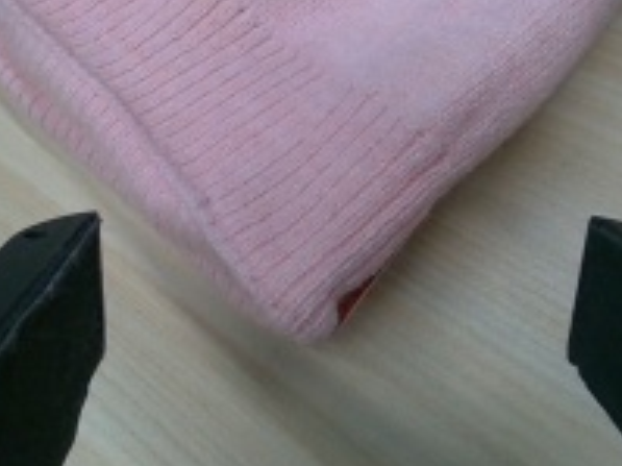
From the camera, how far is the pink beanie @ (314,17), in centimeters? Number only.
15.8
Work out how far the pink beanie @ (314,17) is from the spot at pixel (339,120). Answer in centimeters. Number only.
3.4
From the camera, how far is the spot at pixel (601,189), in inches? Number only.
5.9
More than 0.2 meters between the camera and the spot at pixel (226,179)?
nope
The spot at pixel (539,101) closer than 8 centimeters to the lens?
nope
